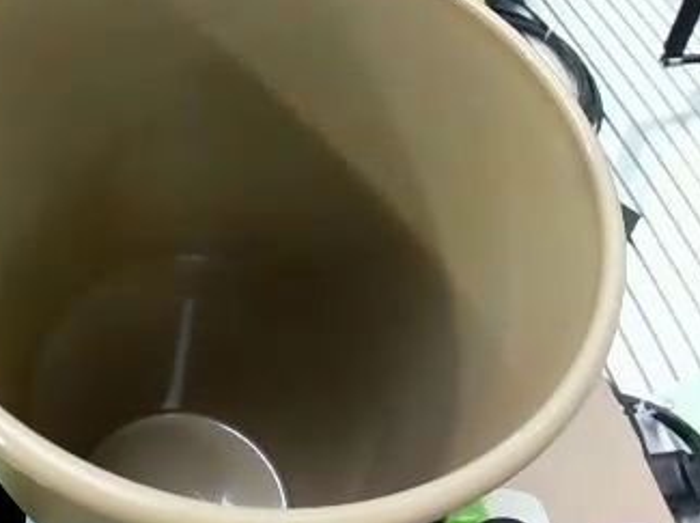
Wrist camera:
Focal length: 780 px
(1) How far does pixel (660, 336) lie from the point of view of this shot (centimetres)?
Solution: 65.4
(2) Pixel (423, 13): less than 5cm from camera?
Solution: no
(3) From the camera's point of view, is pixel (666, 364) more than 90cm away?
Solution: no
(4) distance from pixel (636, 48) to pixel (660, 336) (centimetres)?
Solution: 39.0
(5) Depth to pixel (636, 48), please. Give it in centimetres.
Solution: 87.1
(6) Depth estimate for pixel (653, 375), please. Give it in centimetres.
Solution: 63.1
